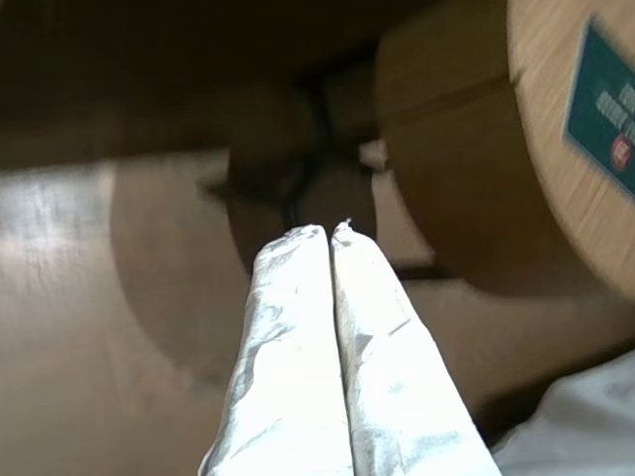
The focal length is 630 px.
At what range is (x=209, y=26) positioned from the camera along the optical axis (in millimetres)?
1020

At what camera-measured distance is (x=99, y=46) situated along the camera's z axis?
898 mm

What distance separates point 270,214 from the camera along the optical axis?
1.064 m

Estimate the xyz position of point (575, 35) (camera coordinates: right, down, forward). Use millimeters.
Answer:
(227, -179, 585)

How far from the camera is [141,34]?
3.093ft

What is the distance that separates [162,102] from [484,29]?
56.0 centimetres

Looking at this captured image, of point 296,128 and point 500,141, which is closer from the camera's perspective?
point 500,141

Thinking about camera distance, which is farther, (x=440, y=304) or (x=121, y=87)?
(x=440, y=304)

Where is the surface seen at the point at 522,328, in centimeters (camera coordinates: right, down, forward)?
(47.3, 21.2, 147.3)

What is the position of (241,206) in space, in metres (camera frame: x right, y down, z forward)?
(-0.126, -0.051, 1.028)

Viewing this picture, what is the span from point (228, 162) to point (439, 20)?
51.1cm

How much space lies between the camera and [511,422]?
1410 mm

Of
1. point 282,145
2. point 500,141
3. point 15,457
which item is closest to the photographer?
point 500,141

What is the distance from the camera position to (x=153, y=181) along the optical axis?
3.052ft

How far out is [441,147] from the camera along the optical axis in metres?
0.585

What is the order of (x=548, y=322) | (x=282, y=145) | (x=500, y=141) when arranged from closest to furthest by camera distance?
1. (x=500, y=141)
2. (x=282, y=145)
3. (x=548, y=322)

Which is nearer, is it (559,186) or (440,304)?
(559,186)

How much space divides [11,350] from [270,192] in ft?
1.558

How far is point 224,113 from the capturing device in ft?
3.355

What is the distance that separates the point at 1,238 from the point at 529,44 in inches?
25.82

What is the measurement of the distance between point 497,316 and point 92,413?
915mm

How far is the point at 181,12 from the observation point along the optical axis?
0.991 meters

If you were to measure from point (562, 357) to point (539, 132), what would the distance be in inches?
46.67
